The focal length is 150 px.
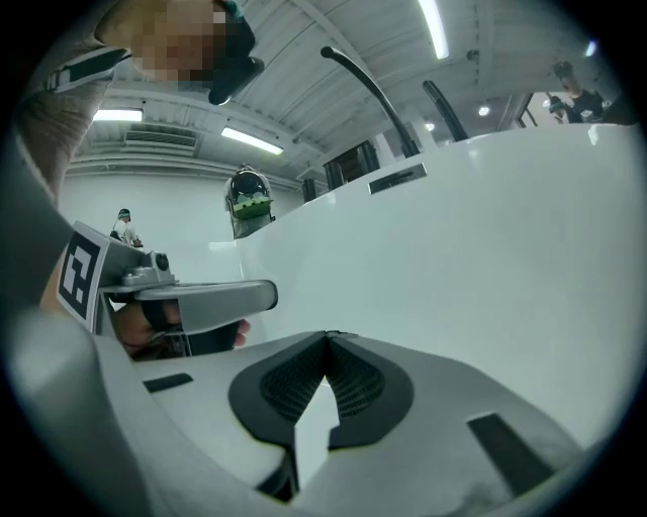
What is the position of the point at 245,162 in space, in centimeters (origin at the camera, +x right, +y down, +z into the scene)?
(-175.5, -201.3, 291.9)

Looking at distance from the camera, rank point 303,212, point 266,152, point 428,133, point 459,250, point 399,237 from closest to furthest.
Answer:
point 459,250 → point 399,237 → point 303,212 → point 428,133 → point 266,152

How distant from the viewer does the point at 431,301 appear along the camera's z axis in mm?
235

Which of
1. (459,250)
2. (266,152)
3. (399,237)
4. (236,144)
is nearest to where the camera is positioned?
(459,250)

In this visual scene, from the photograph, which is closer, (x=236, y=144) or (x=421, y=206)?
(x=421, y=206)

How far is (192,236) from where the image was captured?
2313 millimetres

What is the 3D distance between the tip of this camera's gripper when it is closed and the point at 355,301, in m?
0.251

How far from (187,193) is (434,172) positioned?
3581mm

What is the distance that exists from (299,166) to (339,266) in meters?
3.942

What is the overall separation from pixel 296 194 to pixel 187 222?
3049 millimetres

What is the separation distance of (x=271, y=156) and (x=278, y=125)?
37.17 inches

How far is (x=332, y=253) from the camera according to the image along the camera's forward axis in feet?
1.194

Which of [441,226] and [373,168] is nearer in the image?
[441,226]

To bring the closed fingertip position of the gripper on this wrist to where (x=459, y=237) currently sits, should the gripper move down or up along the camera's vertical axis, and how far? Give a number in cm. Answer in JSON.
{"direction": "up", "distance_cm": 7.5}

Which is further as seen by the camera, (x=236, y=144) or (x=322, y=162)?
(x=322, y=162)

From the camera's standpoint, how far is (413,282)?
251 mm

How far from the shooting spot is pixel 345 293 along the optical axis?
1.153 ft

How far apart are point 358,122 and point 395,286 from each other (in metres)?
3.377

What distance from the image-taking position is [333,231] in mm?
358

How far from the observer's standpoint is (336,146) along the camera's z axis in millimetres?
2899

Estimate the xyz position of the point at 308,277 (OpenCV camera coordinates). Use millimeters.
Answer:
(-42, 71, 424)

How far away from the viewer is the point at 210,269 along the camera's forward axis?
0.545m

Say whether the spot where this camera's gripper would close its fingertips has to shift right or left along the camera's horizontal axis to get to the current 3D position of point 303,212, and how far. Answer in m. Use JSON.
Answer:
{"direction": "left", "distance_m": 0.048}

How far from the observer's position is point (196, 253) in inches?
20.32

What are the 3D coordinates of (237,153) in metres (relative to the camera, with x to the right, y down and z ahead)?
(-1.788, -2.026, 2.596)

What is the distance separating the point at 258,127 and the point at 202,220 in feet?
6.547

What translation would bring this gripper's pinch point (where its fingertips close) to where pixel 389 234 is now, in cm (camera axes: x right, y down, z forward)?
(13.1, -8.5, 16.6)
